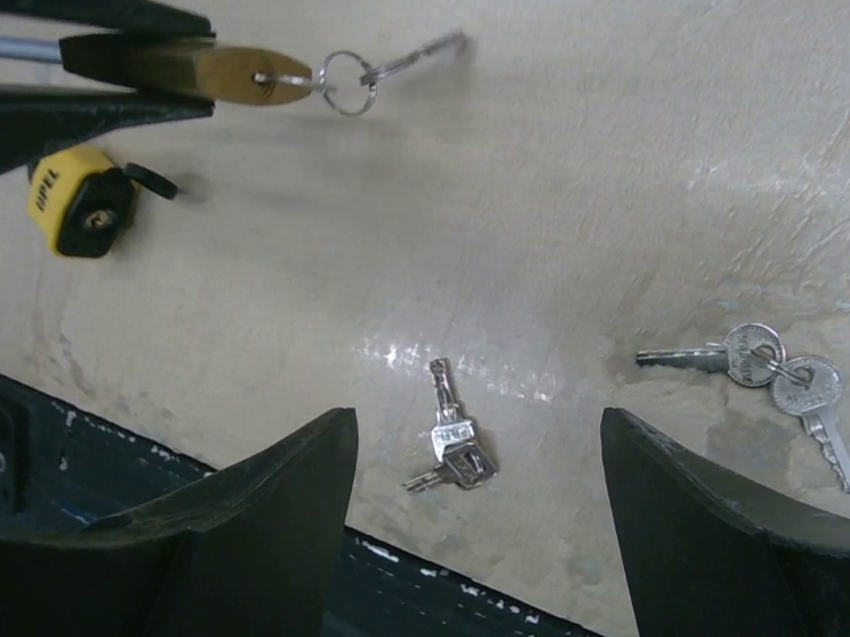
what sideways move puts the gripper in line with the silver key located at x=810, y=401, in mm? right 101 millimetres
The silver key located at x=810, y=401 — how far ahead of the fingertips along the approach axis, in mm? 19 millimetres
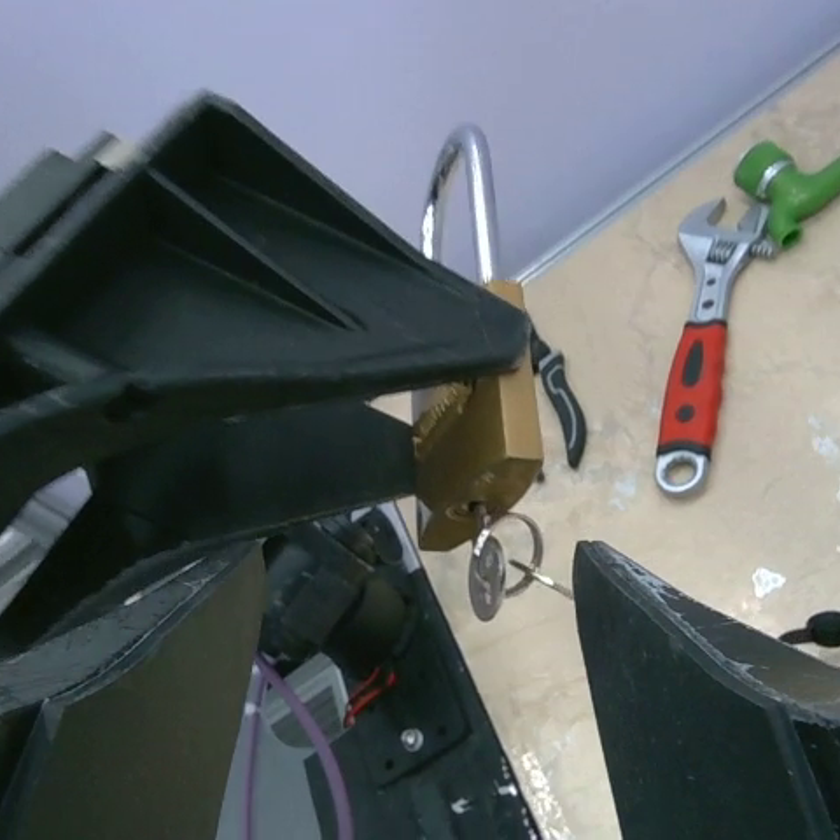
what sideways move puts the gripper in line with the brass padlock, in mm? right 14 millimetres
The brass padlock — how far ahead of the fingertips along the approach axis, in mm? 26 millimetres
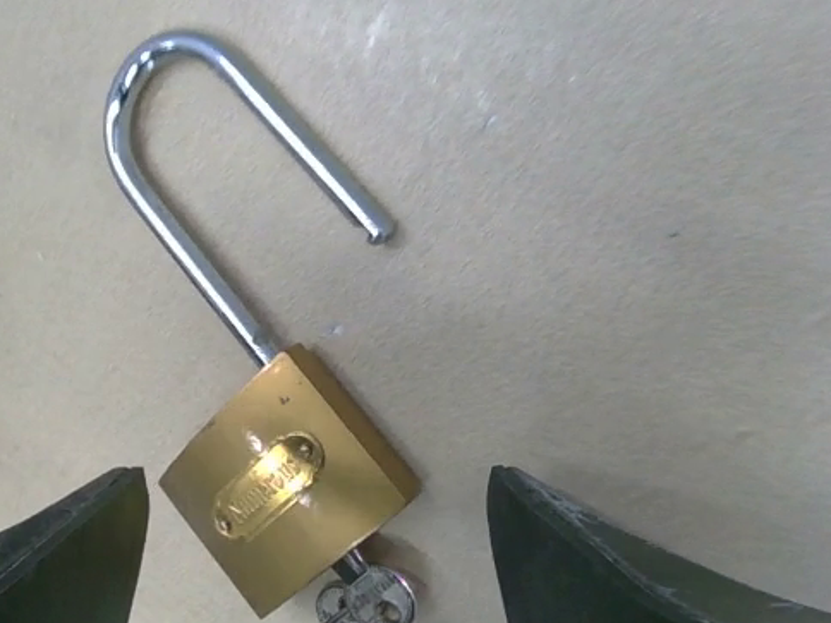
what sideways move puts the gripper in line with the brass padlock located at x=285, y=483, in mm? left 7 millimetres
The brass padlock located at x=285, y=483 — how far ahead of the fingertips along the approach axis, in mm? 15 millimetres
